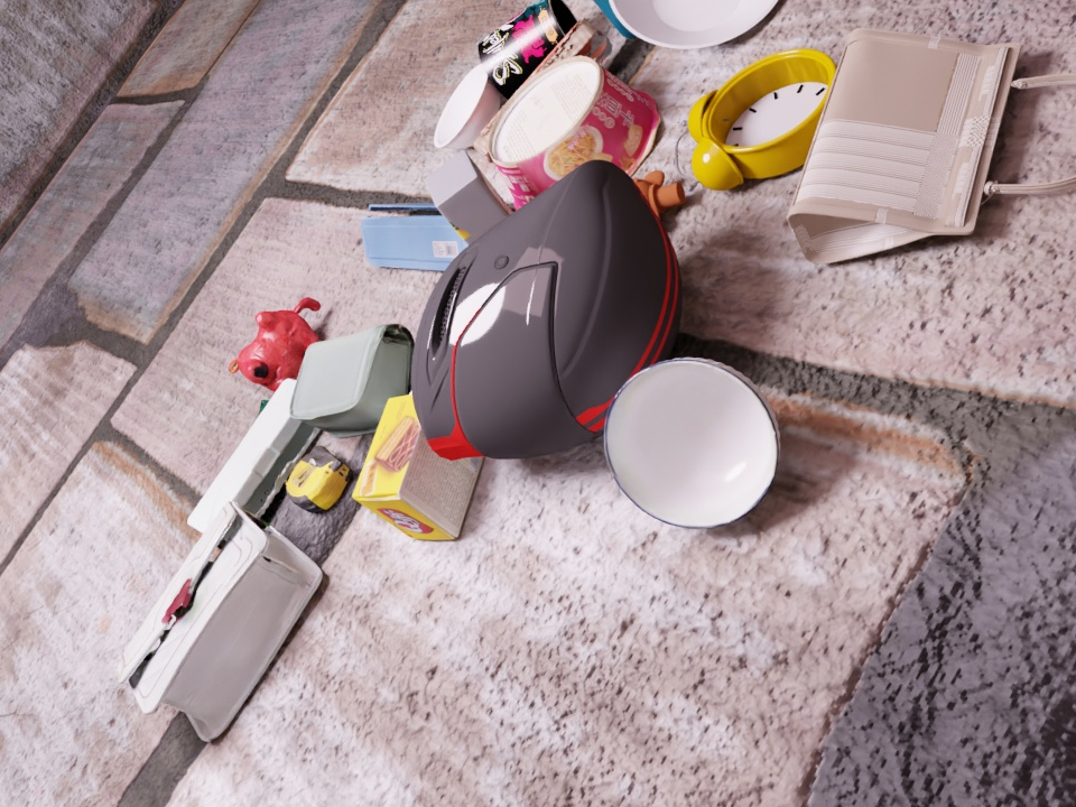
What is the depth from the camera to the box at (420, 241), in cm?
116.2
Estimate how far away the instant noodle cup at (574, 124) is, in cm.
104.5
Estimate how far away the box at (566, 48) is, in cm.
113.3
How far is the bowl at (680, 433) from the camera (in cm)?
71.2
